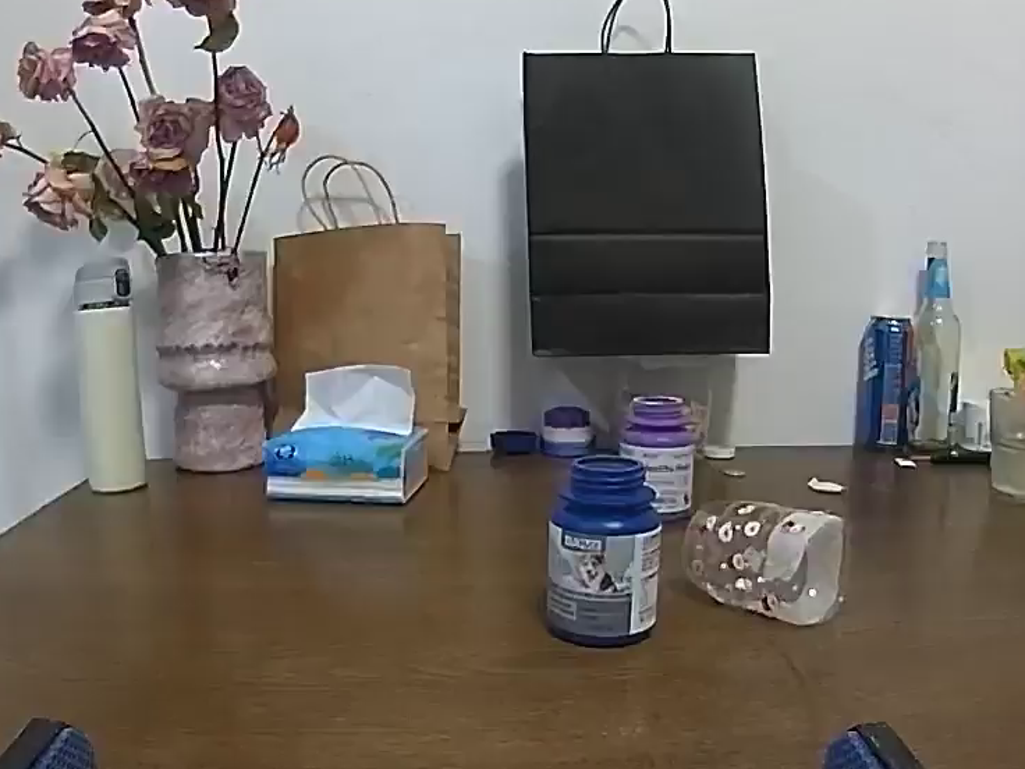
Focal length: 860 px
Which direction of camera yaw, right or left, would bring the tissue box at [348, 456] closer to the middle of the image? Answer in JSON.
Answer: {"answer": "left"}
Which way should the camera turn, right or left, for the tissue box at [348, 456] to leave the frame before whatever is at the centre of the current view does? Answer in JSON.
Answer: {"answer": "right"}
